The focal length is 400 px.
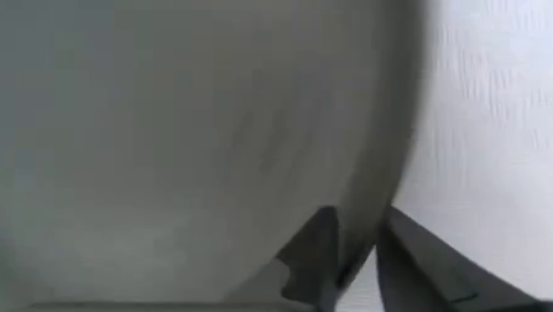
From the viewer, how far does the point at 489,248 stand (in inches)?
4.47

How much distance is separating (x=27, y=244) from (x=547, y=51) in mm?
182

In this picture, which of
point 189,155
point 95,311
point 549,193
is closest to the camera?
point 95,311

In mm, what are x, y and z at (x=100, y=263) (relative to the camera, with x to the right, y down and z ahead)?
(-60, 37, 145)

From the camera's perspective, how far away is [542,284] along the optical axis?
10.7 centimetres

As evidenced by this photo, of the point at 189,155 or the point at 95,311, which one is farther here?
the point at 189,155

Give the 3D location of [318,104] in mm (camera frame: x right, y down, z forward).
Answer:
(13, -16, 122)

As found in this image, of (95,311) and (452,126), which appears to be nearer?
(95,311)

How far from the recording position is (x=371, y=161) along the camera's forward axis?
0.116 m

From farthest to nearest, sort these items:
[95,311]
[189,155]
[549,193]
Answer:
[189,155] > [549,193] > [95,311]

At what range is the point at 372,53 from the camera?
118 mm

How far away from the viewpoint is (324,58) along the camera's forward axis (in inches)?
4.79

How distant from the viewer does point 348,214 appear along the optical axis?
0.374 ft

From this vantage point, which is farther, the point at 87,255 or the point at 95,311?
the point at 87,255

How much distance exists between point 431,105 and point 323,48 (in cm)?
3.8

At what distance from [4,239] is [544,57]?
19.0 cm

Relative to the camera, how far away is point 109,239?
143 mm

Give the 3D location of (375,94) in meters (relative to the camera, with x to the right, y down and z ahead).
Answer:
(0.029, -0.018, 0.117)

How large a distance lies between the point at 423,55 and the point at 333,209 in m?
0.058

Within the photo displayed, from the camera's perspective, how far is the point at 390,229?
0.086 metres

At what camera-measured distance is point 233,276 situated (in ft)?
0.426

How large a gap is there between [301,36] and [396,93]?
1.34 inches
